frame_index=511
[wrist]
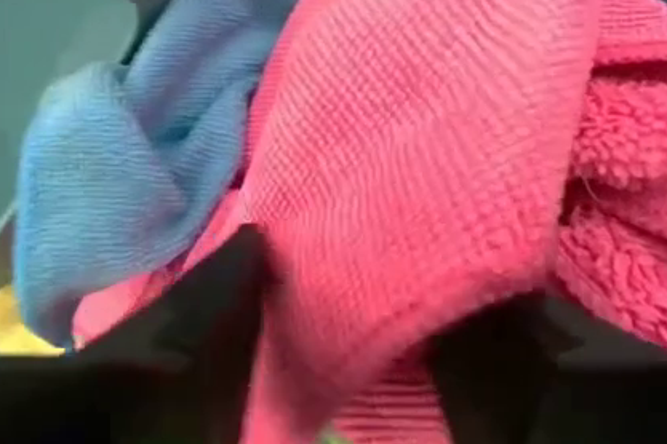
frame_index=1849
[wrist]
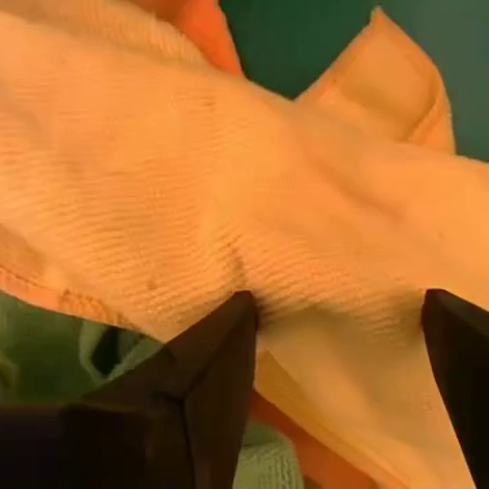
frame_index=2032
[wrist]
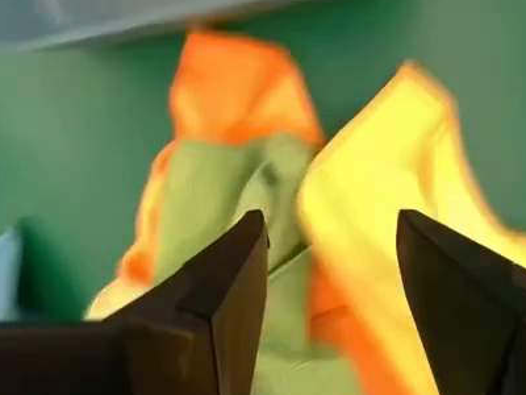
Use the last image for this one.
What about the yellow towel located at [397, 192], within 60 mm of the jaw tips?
no
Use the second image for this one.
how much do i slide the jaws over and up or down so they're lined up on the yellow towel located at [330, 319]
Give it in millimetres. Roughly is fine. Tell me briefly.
Go 1 mm left and 3 mm down.
